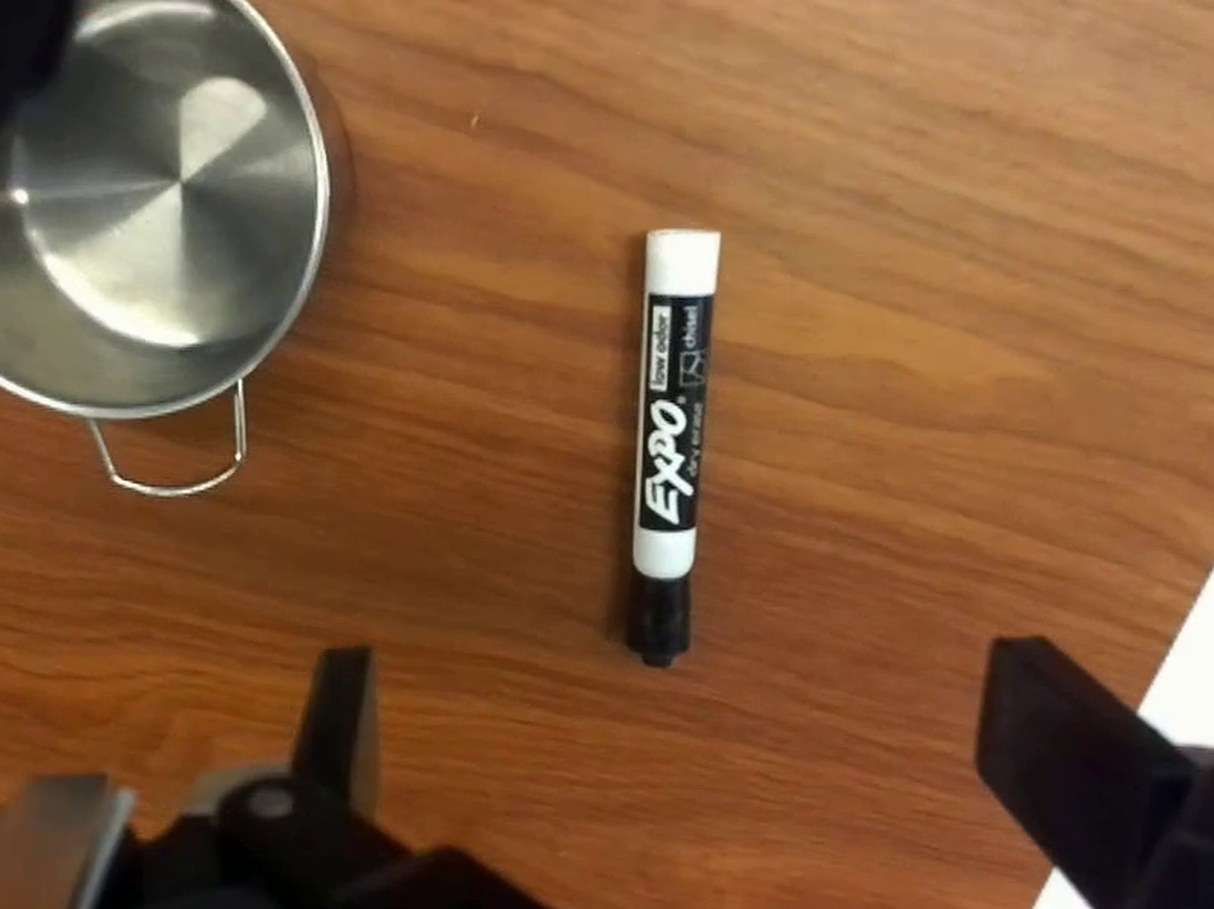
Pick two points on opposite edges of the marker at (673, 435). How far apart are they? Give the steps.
Real size: about 12.0 cm
Edge pixels: (661, 666), (684, 229)
Size in pixels = sqrt((684 - 661)^2 + (666 - 229)^2) = 438 px
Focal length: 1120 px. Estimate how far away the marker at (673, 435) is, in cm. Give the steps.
Distance = focal length * real size / size in pixels = 1120 * 12.0 / 438 = 30.7 cm
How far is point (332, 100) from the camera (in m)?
0.284
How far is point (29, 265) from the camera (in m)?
0.288
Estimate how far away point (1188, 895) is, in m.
0.095
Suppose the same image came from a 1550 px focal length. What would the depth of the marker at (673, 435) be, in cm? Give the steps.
Distance = focal length * real size / size in pixels = 1550 * 12.0 / 438 = 42.5 cm
